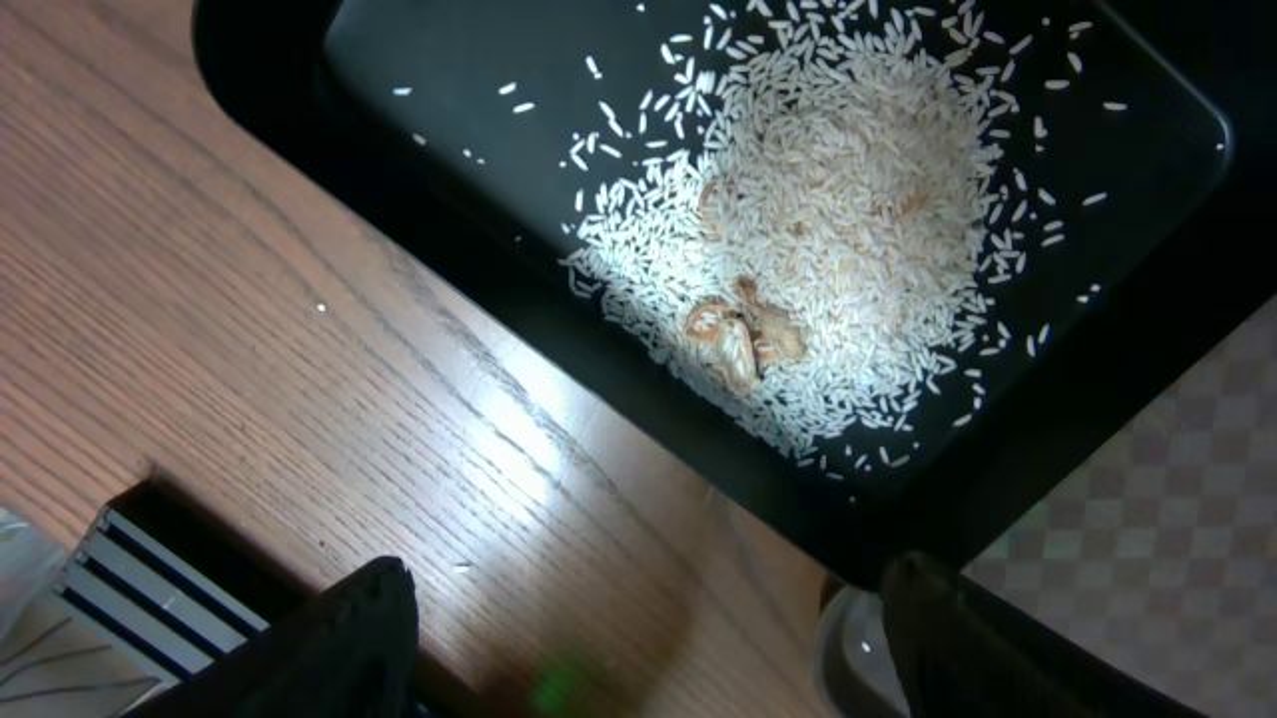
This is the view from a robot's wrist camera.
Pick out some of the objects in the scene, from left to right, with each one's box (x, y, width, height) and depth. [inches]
- clear plastic bag: [0, 509, 64, 131]; 11.2 in
- black baking tray: [194, 0, 1083, 586]; 8.3 in
- checkered cloth: [968, 299, 309, 419]; 9.2 in

